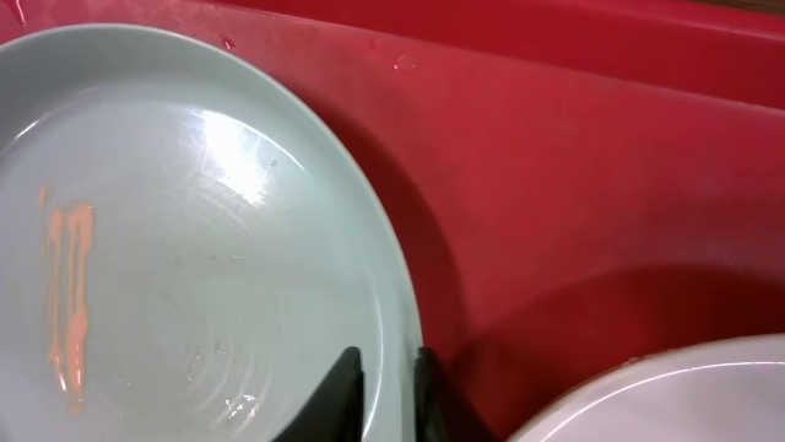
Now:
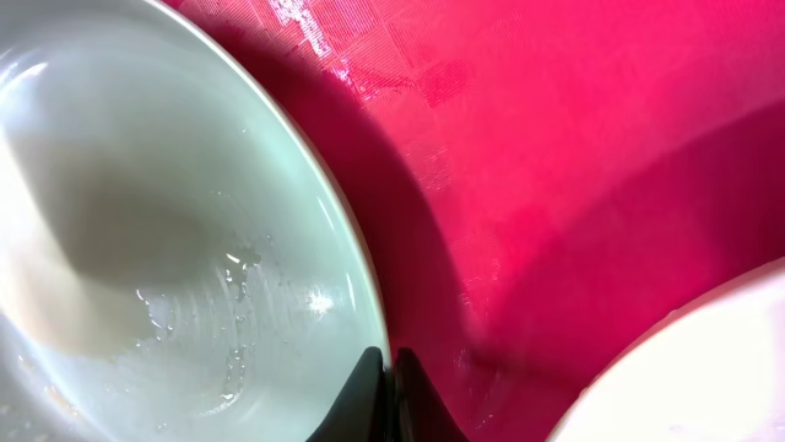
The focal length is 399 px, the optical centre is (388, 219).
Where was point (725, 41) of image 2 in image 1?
[512, 258]
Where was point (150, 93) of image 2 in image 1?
[118, 280]
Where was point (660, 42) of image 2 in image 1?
[477, 257]
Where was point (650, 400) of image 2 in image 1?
out of view
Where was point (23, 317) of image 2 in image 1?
out of view
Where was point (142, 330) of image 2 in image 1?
out of view
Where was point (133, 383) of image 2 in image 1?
out of view
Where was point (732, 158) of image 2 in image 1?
[530, 327]
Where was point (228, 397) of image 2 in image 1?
out of view
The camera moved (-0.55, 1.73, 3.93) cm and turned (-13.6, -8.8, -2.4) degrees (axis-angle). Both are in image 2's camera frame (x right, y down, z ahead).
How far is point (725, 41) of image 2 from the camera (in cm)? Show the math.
Same point in image 1: (512, 258)
Lens distortion: small
Corrected for the turn = (512, 258) rotated by (13.6, 8.8, 2.4) degrees = (584, 169)
Disparity in x = 584 - 725 = -141 px
Pixels from centre = 584 - 388 = 196 px
Depth = (focal length * move right - pixels from centre * move ahead) / disparity = (399 * (-0.55) - 196 * 3.93) / (-141) = (-219.45 - 770.28) / (-141) = -989.73 / (-141) = 7.0 cm
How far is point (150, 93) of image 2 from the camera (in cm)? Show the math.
Same point in image 1: (118, 280)
Lens distortion: small
Corrected for the turn = (118, 280) rotated by (13.6, 8.8, 2.4) degrees = (200, 174)
Disparity in y = 174 - 93 = 81 px
Pixels from centre = 174 - 219 = -45 px
Depth = (focal length * move down - pixels from centre * move ahead) / disparity = (399 * 1.73 - (-45) * 3.93) / 81 = (690.27 - (-176.85)) / 81 = 867.12 / 81 = 10.7 cm
